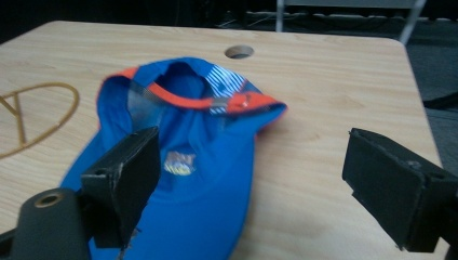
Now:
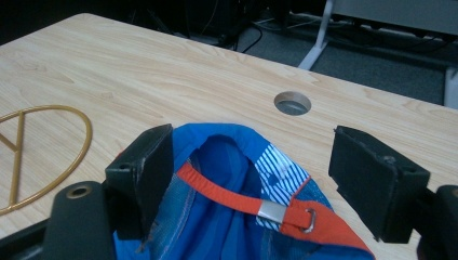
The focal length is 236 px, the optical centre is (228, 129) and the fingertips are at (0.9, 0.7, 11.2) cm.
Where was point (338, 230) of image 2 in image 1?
[264, 100]
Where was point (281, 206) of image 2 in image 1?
[227, 98]
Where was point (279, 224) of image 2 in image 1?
[226, 107]
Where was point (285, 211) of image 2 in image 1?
[230, 100]
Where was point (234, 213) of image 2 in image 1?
[195, 113]
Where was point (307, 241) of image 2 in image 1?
[245, 110]
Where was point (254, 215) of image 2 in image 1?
[208, 107]
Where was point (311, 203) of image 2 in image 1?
[248, 93]
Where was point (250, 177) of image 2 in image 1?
[206, 92]
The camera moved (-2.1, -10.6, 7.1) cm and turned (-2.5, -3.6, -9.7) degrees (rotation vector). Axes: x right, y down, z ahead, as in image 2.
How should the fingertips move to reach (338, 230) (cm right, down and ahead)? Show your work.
Match in image 1: (264, 100)
Lens distortion: small
Without the rotation = (264, 100) rotated by (2.5, 3.6, 9.7) degrees = (285, 97)
Parallax in y = 97 - 230 = -133 px
Pixels from centre = 97 - 129 = -32 px
Depth = (focal length * move down - pixels from centre * move ahead) / parallax = (236 * (-10.6) - (-32) * 7.1) / (-133) = (-2501.6 - (-227.2)) / (-133) = -2274.4 / (-133) = 17.1 cm
Right of the camera = (x - centre x) * depth / focal length = (338 - 228) * 17.1 / 236 = 8.0 cm
Down from the camera = (y - centre y) * depth / focal length = (230 - 129) * 17.1 / 236 = 7.3 cm
Offset = (right, down, depth) - fingertips = (8.0, 7.3, 17.1) - (0.9, 0.7, 11.2) = (7.1, 6.6, 5.9) cm
Is that point where the fingertips would close? no
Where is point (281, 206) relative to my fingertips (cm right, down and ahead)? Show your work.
Match in image 1: (227, 98)
Lens distortion: small
Without the rotation = (227, 98) rotated by (2.5, 3.6, 9.7) degrees = (248, 89)
Parallax in y = 89 - 206 = -117 px
Pixels from centre = 89 - 129 = -40 px
Depth = (focal length * move down - pixels from centre * move ahead) / parallax = (236 * (-10.6) - (-40) * 7.1) / (-117) = (-2501.6 - (-284)) / (-117) = -2217.6 / (-117) = 19.0 cm
Right of the camera = (x - centre x) * depth / focal length = (281 - 228) * 19.0 / 236 = 4.3 cm
Down from the camera = (y - centre y) * depth / focal length = (206 - 129) * 19.0 / 236 = 6.2 cm
Offset = (right, down, depth) - fingertips = (4.3, 6.2, 19.0) - (0.9, 0.7, 11.2) = (3.4, 5.5, 7.8) cm
Is that point where the fingertips would close? no
